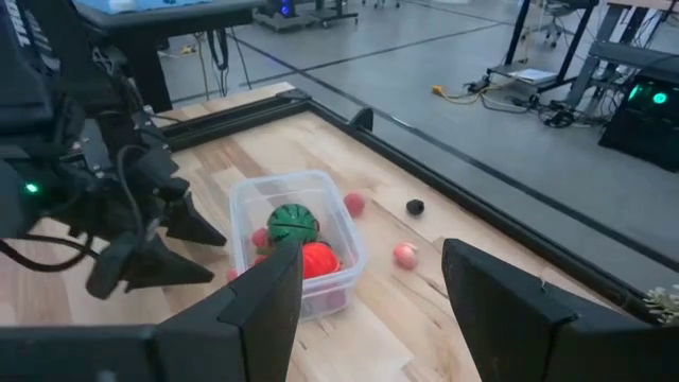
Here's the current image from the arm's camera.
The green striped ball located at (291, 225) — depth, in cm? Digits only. 39.8
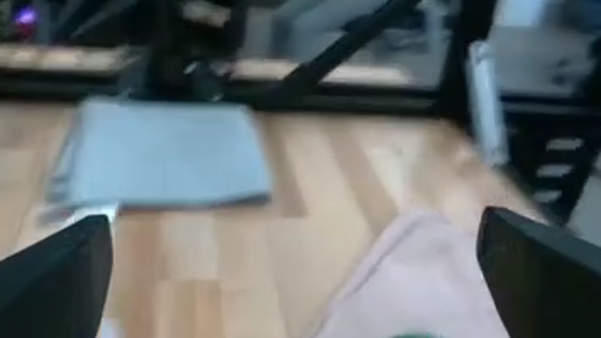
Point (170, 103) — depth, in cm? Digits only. 62.8
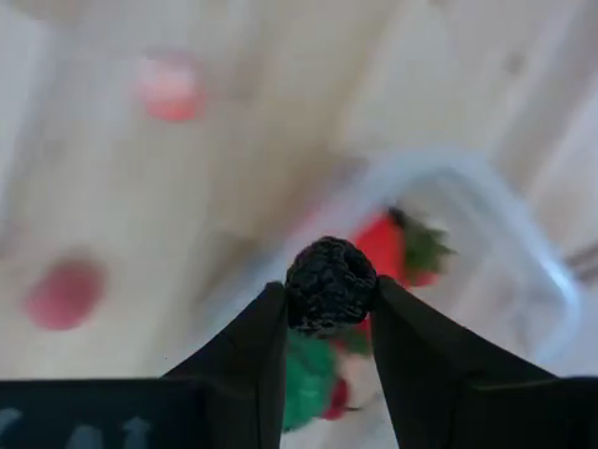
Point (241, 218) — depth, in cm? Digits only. 21.0
